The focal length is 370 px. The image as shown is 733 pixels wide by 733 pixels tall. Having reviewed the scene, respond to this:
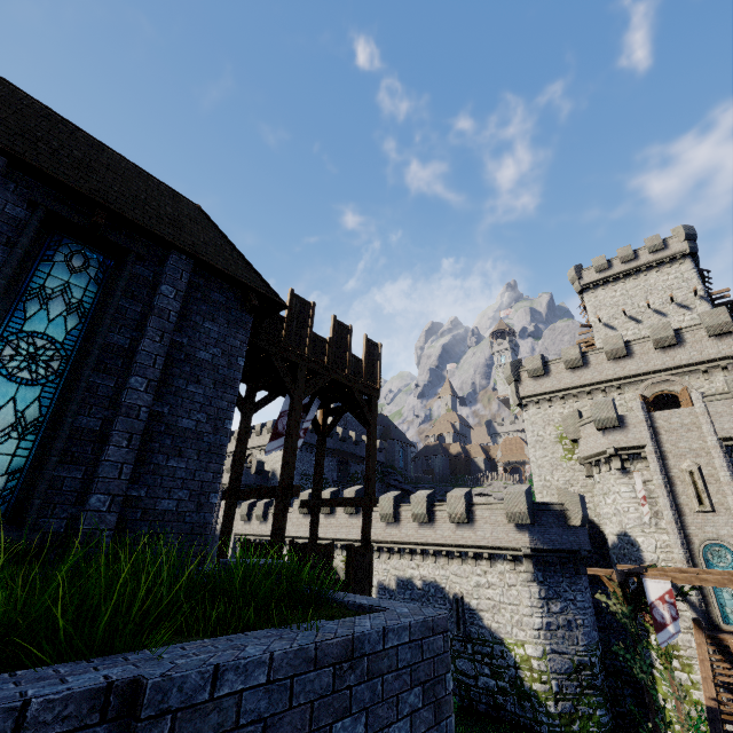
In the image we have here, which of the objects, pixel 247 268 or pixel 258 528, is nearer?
pixel 247 268

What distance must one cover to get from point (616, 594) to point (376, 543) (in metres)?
17.7

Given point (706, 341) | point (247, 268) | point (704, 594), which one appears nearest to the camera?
point (247, 268)

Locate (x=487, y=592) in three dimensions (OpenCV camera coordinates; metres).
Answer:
(7.41, 13.87, 22.47)

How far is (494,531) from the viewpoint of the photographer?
22.9 meters

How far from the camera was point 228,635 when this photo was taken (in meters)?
3.28

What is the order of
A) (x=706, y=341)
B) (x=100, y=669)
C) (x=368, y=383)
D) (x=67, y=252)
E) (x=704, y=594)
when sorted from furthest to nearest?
(x=706, y=341) → (x=704, y=594) → (x=368, y=383) → (x=67, y=252) → (x=100, y=669)

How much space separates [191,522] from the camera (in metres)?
6.84

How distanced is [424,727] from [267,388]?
40.1ft

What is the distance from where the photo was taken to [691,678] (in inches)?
733

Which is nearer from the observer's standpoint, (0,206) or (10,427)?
(10,427)

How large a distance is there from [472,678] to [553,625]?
229 inches

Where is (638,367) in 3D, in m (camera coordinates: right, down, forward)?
(20.27, 0.04, 27.31)

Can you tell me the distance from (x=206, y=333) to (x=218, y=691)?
6.82 m

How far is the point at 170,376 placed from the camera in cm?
721

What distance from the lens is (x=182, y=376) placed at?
740 centimetres

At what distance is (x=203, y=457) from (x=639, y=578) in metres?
16.6

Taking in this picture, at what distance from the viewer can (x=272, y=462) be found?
2047 inches

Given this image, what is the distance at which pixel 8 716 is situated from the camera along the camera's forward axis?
5.75 ft

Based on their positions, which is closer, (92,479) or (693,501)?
(92,479)

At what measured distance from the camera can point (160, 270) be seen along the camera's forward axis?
7.40 meters

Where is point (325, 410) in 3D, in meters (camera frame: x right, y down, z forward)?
(-1.85, 2.00, 16.64)

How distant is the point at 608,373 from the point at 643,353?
105 inches
